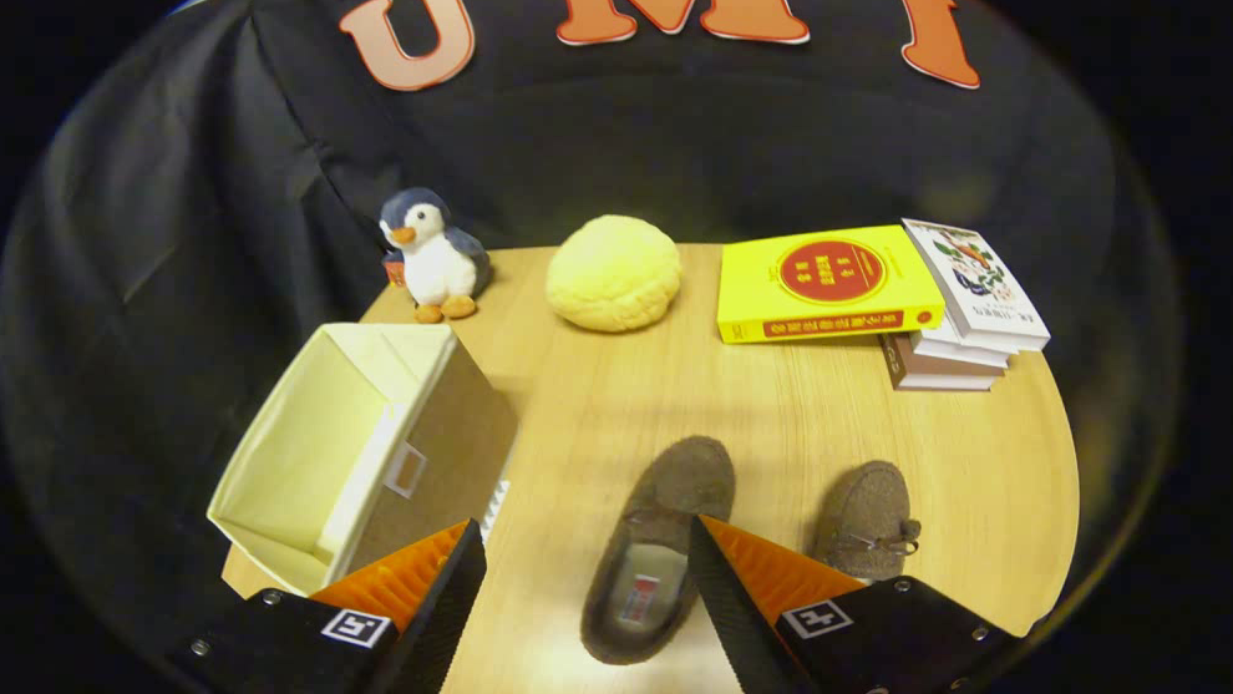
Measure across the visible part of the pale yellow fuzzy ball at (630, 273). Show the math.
Physical size ≈ 15.7 cm
Edges: (547, 273), (680, 273)
Size in pixels = 680 - 547 = 133 px
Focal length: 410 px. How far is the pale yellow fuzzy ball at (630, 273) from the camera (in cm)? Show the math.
Depth = focal length × physical size / size in pixels = 410 × 15.7 / 133 = 48.4 cm
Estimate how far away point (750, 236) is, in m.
0.62
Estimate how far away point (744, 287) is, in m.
0.47
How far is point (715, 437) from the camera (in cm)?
39.4
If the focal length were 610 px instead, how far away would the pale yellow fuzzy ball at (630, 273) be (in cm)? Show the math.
Depth = focal length × physical size / size in pixels = 610 × 15.7 / 133 = 72.0 cm
